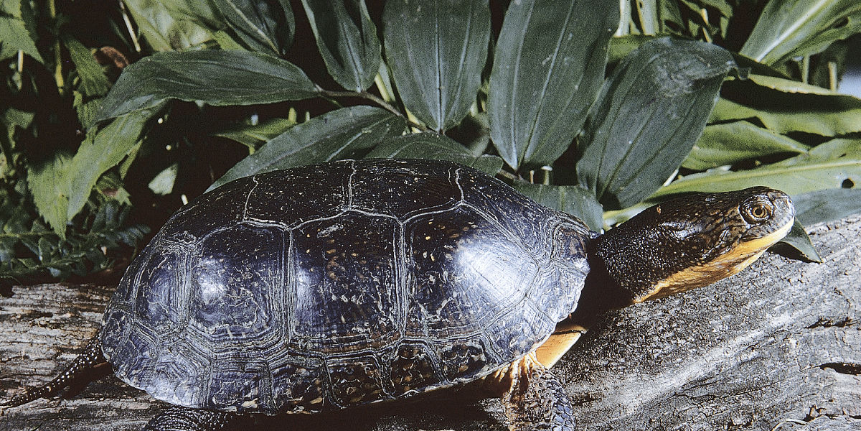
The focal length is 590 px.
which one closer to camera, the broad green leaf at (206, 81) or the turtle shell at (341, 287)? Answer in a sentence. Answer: The broad green leaf at (206, 81) and the turtle shell at (341, 287) differ in depth, and the closer of them is the turtle shell.
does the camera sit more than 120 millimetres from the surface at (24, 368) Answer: Yes.
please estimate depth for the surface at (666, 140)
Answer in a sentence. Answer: The distance between the lens and the surface at (666, 140) is 279 millimetres.
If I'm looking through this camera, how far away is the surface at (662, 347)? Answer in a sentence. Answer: Relative to the camera, the surface at (662, 347) sits at a depth of 260 millimetres.
